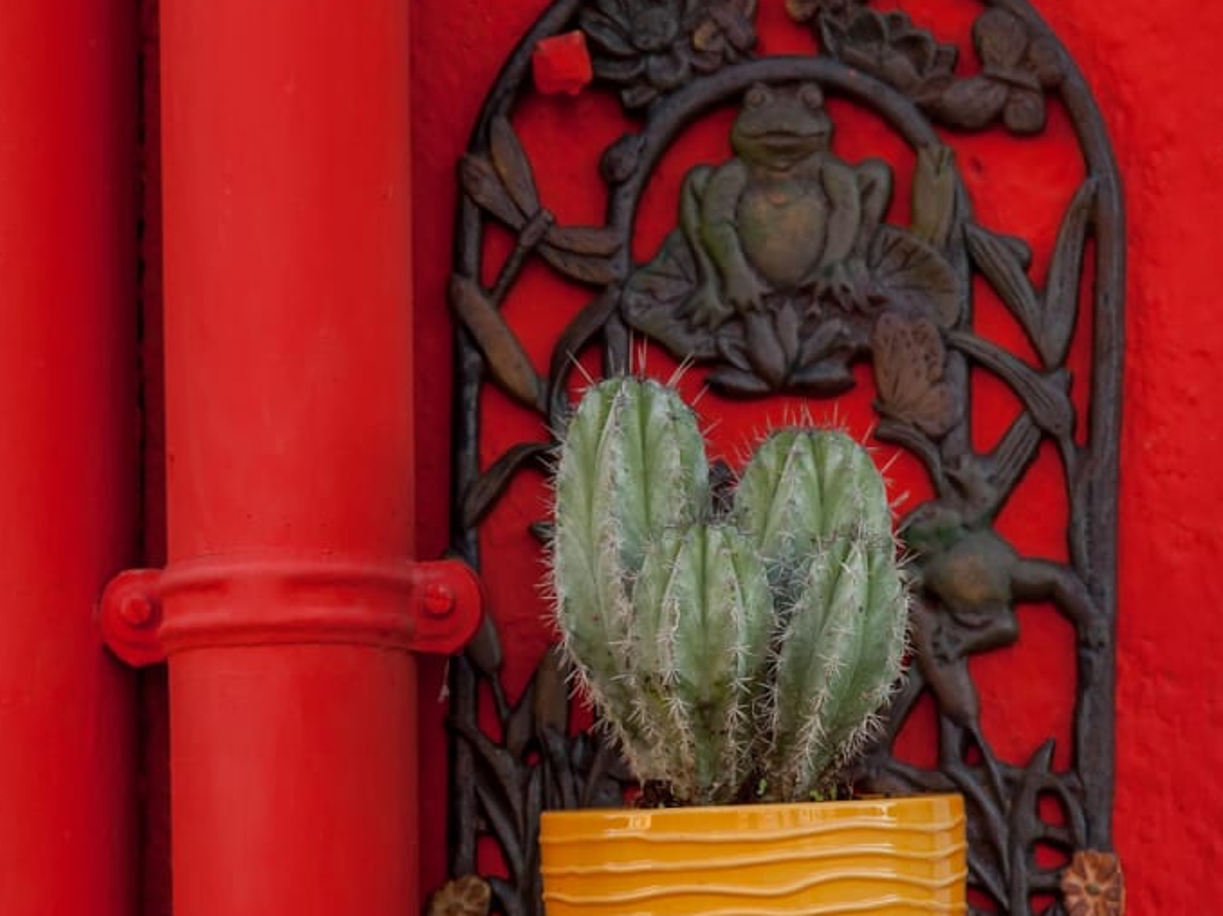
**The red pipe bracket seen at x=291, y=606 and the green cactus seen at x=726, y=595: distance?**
roughly 15cm

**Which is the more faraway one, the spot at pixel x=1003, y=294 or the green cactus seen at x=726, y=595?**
the spot at pixel x=1003, y=294

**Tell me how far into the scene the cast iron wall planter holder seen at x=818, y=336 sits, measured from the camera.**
roughly 113cm

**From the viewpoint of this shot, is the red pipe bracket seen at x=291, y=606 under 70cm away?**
nope

